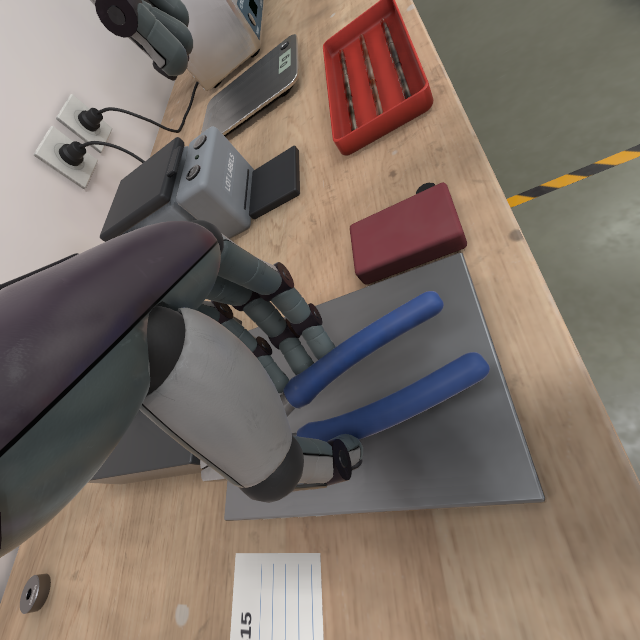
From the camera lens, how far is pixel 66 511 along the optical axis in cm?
39.8

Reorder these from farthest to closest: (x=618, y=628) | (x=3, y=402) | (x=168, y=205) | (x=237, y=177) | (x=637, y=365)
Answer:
1. (x=637, y=365)
2. (x=237, y=177)
3. (x=168, y=205)
4. (x=618, y=628)
5. (x=3, y=402)

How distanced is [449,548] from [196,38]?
0.892 m

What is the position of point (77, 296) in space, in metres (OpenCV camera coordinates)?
(-0.047, -0.005, 0.066)

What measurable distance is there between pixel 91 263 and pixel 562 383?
23.3 cm

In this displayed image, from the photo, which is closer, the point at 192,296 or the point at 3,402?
the point at 3,402

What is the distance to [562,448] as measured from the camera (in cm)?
18.6

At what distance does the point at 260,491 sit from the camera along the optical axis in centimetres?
10.1

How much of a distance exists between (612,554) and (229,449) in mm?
192

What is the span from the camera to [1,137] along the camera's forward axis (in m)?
0.545

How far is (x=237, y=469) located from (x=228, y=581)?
0.753 ft

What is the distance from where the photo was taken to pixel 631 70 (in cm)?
121.2

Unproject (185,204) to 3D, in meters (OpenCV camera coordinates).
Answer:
(-0.158, -0.136, 0.401)

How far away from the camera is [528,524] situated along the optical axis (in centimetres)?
18.0

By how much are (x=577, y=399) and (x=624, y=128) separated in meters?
1.460

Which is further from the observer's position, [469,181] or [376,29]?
[376,29]

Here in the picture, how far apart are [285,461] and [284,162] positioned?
426mm

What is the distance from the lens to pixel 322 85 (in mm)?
505

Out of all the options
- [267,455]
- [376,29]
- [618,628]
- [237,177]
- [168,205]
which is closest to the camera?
[267,455]

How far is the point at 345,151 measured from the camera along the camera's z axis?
0.390 m

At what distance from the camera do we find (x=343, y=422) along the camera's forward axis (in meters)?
0.171

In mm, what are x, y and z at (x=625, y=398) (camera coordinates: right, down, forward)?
(766, 197, 853)
